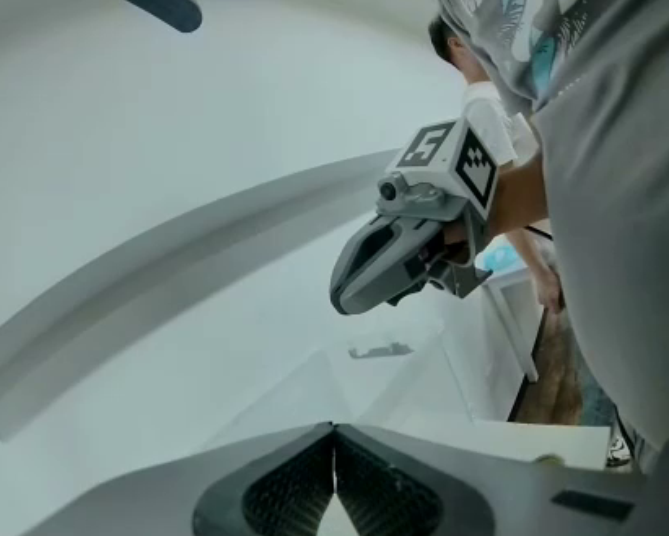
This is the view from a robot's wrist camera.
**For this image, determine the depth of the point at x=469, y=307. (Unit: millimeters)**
About 1028 millimeters

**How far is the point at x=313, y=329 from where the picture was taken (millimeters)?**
About 680 millimeters

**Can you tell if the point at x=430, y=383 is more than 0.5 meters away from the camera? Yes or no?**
No

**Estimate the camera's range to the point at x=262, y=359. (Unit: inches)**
About 23.2 inches

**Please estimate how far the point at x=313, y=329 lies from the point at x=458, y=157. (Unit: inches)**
About 23.3 inches

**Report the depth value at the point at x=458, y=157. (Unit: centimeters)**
About 17.5 centimeters

